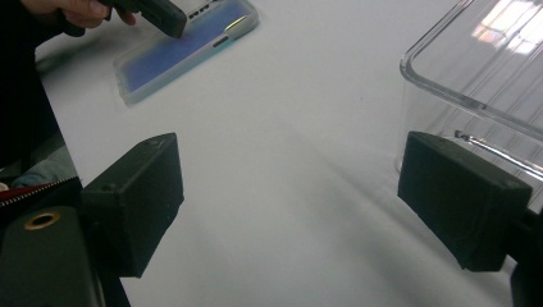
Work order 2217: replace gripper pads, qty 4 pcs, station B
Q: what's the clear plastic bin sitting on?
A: The clear plastic bin is sitting on a white tabletop.
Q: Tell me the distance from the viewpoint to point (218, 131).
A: 20.6cm
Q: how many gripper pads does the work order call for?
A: It calls for 4 pcs.
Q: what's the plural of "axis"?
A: axes
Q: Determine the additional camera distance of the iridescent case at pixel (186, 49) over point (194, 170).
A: 7.8cm
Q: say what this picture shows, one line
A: A wrist or hand-held gripper view of a white table with a clear bin, a flat blue and translucent case, and part of someone's hand.
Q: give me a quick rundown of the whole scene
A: Two black gripper jaws stick in from the left and right over a white table. A clear ribbed plastic bin is on the right, and a flat translucent case with a blue middle lies near the top left. A hand holding a dark tool-like object is at the top left edge.
